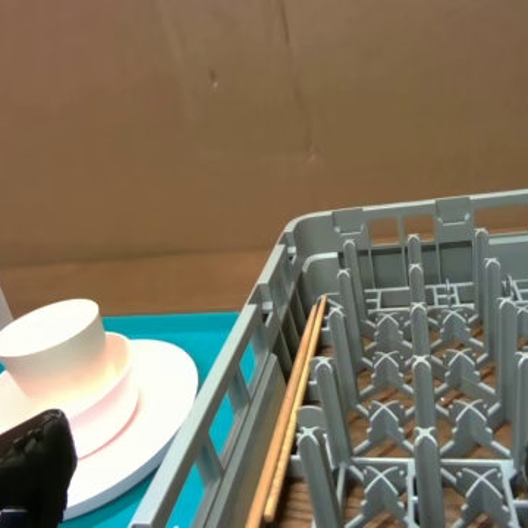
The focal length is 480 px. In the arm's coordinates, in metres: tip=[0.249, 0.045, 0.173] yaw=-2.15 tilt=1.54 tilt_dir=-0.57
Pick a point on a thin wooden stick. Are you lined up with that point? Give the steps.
Thin wooden stick: pixel (277, 437)
Going straight down, the gripper lands: below the image
Gap right in the image ≈ -0.044 m
Gap up in the image ≈ 0.158 m
Image right, in the arm's axes = (cos(yaw), sin(yaw)) = (cos(-2.15), sin(-2.15)) = (-0.547, -0.837)
Image up, in the arm's axes = (-sin(yaw), cos(yaw)) = (0.837, -0.547)
Move = gap right * image right + gap up * image up = -0.044 * (-0.547, -0.837) + 0.158 * (0.837, -0.547) = (0.156, -0.050) m
Goal = tip + move = (0.249, 0.045) + (0.156, -0.050) = (0.405, -0.005) m
Length of the move = sqrt(0.156^2 + (-0.050)^2) = 0.164 m
Lined up (within 0.02 m)? 0.164 >= 0.02, so no
